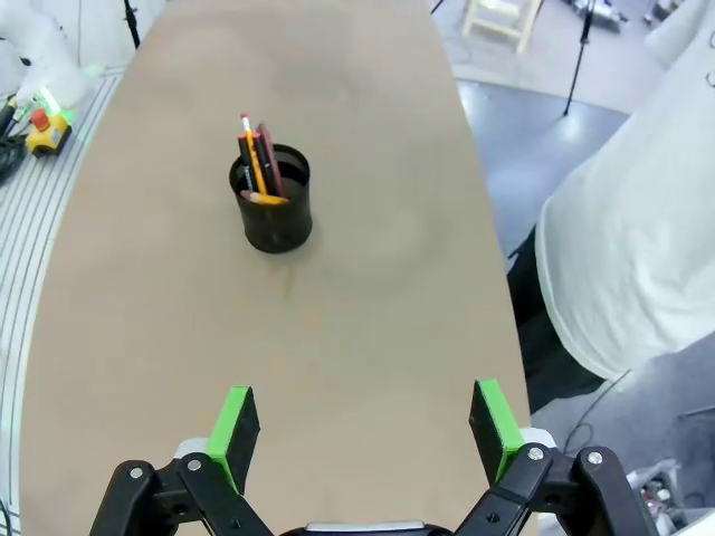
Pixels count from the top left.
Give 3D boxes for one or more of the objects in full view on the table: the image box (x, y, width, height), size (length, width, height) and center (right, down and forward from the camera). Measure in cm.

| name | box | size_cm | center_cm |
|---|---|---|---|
| black mesh pencil cup | [229, 144, 84, 109] | [8.3, 8.1, 9.4] | [-8.9, -6.9, 43.8] |

